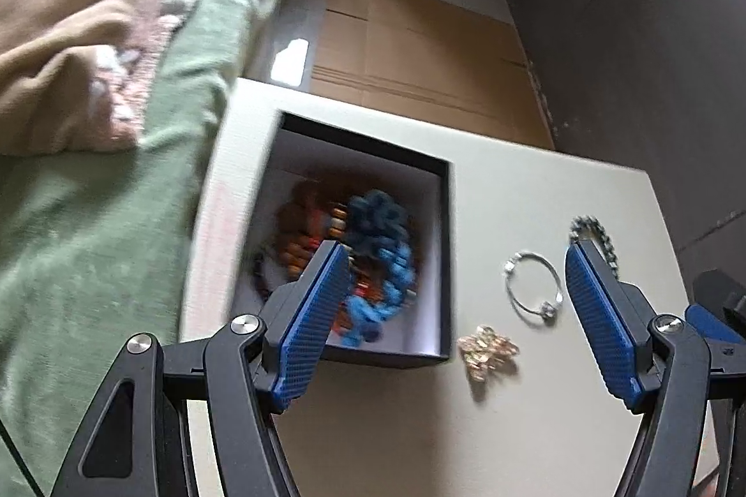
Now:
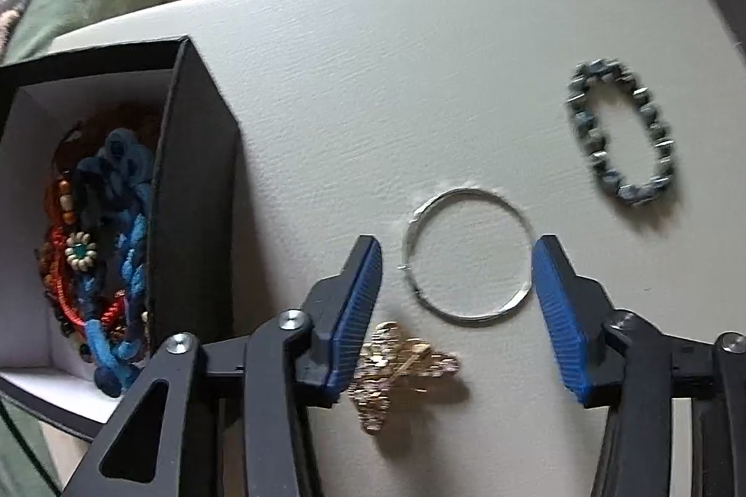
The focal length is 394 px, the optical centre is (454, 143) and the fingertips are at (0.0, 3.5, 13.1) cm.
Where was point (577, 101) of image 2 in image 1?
[575, 237]
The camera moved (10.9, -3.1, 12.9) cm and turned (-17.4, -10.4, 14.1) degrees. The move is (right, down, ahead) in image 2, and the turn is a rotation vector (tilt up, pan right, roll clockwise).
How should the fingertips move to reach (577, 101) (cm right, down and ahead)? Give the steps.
Match in image 1: (575, 237)
Lens distortion: too large to triangulate
Depth by eye ≈ 16.8 cm
Right of the camera ≈ 5.5 cm
Down from the camera ≈ -1.8 cm
Offset = (right, down, depth) − fingertips = (5.5, -1.8, 16.8) − (0.0, 3.5, 13.1) = (5.5, -5.3, 3.7) cm
Is that point where the fingertips would close? no
